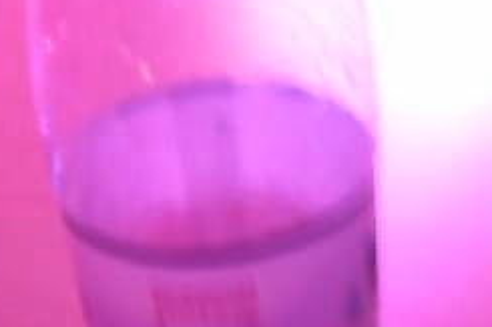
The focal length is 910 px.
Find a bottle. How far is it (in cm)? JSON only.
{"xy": [199, 55], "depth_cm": 14.6}
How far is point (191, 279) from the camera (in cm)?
15.8
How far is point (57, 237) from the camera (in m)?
0.388
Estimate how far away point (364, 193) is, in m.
0.170
